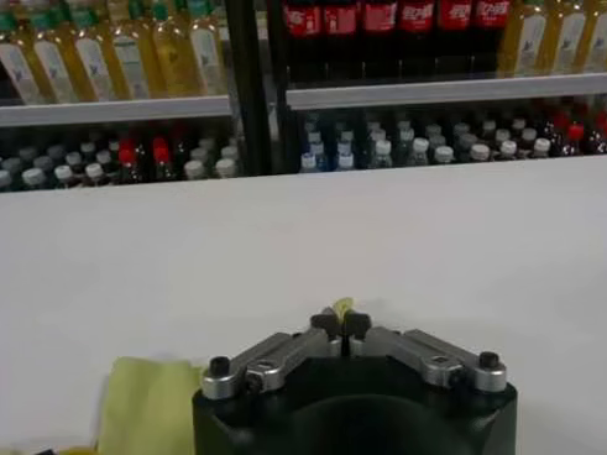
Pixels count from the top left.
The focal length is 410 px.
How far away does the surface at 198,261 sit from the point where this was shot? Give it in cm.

27.6

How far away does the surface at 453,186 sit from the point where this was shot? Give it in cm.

33.2

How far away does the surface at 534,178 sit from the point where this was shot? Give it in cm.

33.1

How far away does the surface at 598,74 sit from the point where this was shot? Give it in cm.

75.9

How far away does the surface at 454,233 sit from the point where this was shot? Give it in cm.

28.0

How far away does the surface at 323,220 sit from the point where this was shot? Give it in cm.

30.5

